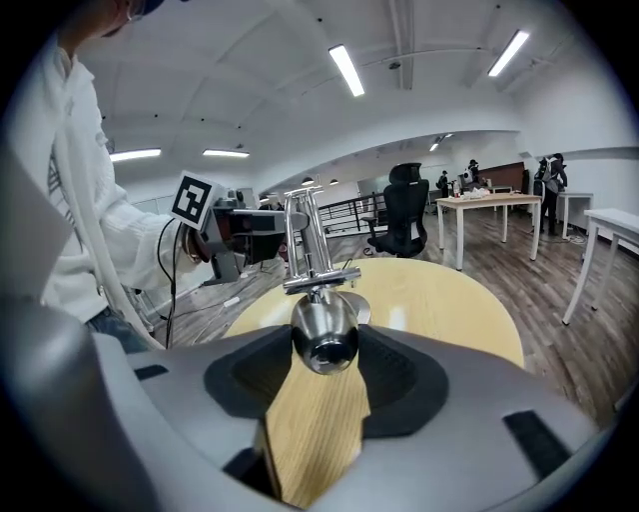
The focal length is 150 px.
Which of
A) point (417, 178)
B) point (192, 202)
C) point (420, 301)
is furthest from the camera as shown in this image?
point (417, 178)

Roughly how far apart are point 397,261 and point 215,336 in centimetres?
190.8

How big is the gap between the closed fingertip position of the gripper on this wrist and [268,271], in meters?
3.190

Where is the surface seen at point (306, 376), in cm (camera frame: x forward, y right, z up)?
(19.5, -2.4, -19.3)

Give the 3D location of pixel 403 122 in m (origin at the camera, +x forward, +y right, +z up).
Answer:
(2.604, 1.928, 3.031)

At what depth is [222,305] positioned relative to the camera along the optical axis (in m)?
2.024

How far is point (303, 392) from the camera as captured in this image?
0.562 feet

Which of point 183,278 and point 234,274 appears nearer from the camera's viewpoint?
point 234,274

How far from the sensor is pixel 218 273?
199 millimetres

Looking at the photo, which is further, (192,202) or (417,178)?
(417,178)

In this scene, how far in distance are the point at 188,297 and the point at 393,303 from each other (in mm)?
4023

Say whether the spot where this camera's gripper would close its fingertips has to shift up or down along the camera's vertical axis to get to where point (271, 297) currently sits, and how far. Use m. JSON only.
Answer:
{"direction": "down", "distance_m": 0.088}

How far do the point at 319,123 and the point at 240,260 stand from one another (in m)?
4.717

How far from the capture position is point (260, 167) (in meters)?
4.751

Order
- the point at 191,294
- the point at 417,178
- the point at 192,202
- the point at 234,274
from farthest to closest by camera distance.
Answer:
1. the point at 191,294
2. the point at 417,178
3. the point at 234,274
4. the point at 192,202

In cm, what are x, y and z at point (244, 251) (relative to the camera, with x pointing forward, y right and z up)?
(21.6, -11.8, 0.1)

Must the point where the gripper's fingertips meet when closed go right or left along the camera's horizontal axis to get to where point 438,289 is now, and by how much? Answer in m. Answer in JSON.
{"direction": "right", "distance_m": 0.280}

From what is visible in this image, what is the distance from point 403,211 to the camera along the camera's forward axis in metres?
1.215

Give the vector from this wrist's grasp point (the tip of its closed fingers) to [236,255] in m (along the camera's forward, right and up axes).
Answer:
(0.093, -0.115, 0.048)

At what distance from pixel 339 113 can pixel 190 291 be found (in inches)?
232.58

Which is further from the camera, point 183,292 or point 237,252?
point 183,292

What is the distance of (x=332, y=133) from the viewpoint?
3384 mm

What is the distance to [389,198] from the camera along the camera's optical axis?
1167 millimetres

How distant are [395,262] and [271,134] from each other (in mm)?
5316

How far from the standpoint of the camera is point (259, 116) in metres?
2.968

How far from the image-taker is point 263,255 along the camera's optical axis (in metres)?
0.244

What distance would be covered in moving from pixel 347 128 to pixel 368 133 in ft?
1.844
